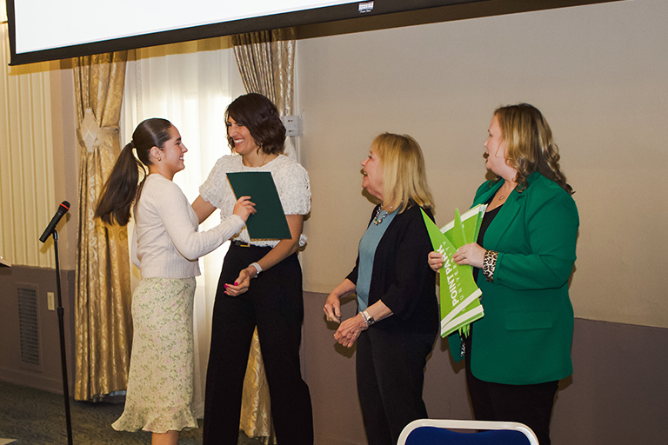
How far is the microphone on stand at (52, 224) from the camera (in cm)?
371.1
